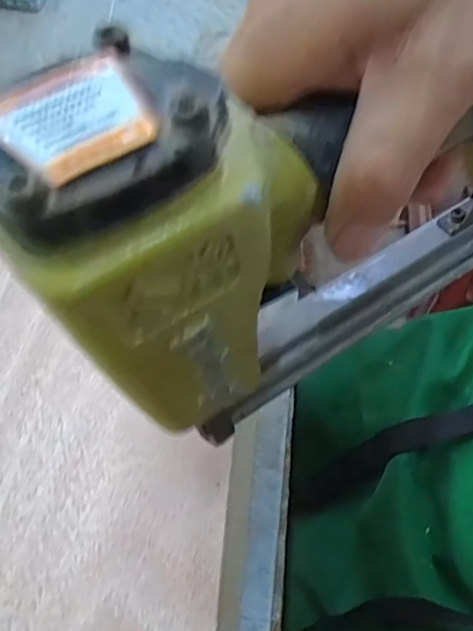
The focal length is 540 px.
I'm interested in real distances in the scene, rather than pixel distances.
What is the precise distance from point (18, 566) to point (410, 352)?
0.31 meters

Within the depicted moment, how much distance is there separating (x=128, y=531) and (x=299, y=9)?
0.22 meters

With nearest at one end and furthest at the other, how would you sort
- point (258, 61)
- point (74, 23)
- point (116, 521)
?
point (258, 61), point (116, 521), point (74, 23)

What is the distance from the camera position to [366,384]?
0.43 metres

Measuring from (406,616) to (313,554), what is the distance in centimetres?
11.5

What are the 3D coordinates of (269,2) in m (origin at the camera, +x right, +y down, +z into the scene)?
(0.009, -0.073, 0.138)

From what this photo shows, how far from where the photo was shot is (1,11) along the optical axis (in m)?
0.58

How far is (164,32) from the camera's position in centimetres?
54.0

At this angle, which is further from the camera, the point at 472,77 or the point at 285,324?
the point at 285,324

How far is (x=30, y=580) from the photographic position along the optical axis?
25.0 cm

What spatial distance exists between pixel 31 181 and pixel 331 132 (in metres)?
0.08

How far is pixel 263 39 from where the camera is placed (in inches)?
5.54

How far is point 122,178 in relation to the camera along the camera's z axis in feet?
0.37

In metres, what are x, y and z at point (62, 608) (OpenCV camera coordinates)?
(-0.079, 0.135, 0.241)

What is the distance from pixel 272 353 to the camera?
229 millimetres

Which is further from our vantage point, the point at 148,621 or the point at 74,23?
the point at 74,23

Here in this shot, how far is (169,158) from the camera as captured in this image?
4.46 inches

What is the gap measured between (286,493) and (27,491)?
0.524 feet

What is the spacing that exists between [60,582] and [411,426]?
24.8 centimetres

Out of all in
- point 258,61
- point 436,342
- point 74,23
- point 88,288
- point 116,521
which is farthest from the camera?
point 74,23

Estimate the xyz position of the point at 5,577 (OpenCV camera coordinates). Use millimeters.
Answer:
(-108, 125, 253)

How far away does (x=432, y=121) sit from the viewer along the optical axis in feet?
0.46

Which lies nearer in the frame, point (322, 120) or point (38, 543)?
point (322, 120)
